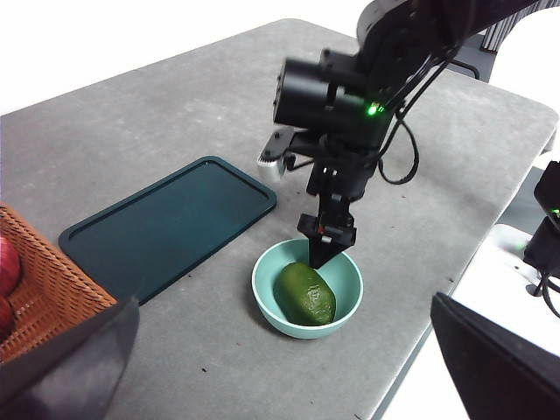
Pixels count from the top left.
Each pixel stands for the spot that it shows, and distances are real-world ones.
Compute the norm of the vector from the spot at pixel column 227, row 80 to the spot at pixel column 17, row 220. I get 21.9 inches.
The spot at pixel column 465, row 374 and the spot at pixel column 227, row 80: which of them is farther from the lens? Looks like the spot at pixel column 227, row 80.
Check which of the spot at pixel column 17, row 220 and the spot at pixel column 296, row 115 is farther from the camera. The farther one is the spot at pixel column 17, row 220.
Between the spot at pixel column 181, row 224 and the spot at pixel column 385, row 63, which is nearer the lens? The spot at pixel column 385, row 63 is the nearer one.
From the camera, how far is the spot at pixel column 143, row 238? 21.0 inches, roughly.
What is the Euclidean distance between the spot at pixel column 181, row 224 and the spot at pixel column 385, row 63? About 13.9 inches apart.
